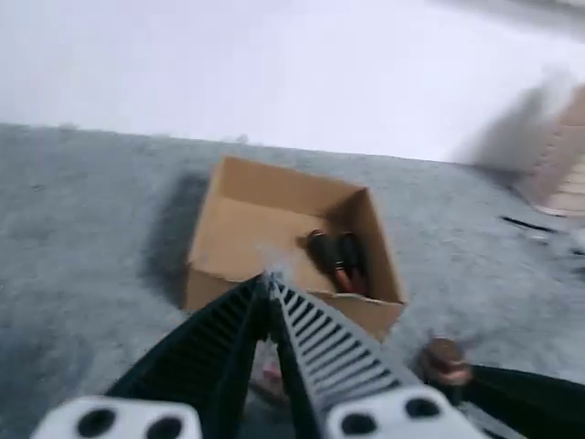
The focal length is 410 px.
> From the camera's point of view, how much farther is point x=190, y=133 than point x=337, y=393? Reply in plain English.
The range offset of point x=190, y=133 beyond point x=337, y=393 is 19 in.
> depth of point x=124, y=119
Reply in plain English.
From the lens, point x=124, y=119 is about 21 in away.
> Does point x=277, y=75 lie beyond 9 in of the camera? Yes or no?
yes
